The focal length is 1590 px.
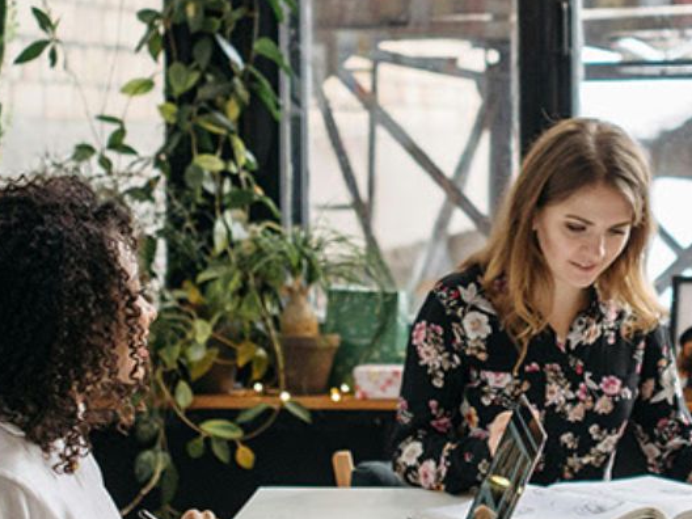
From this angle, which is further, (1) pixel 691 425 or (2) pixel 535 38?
(2) pixel 535 38

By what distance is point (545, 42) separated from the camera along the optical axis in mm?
3660

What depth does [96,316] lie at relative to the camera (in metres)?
1.76

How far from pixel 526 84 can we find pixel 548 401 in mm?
1298

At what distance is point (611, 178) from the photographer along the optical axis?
2.50m

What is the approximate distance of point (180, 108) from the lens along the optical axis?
11.9 feet

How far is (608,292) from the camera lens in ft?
8.51

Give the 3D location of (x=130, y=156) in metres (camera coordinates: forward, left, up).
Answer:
(3.84, 0.50, 0.24)

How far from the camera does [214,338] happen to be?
3.64 metres

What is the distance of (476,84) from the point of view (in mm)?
3739

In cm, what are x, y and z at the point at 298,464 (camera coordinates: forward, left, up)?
(360, 10, -46)

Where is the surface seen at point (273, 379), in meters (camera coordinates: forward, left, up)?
(3.67, 0.16, -0.27)

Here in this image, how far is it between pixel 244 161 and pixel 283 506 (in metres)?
1.37

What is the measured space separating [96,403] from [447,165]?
6.63 feet

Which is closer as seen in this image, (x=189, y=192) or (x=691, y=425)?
(x=691, y=425)

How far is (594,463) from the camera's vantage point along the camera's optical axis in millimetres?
2572

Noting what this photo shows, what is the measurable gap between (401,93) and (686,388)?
0.98m

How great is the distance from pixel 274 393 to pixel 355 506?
49.4 inches

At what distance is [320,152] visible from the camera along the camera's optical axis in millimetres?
3814

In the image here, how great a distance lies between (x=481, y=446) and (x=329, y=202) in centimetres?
152

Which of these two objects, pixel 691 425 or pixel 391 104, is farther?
pixel 391 104
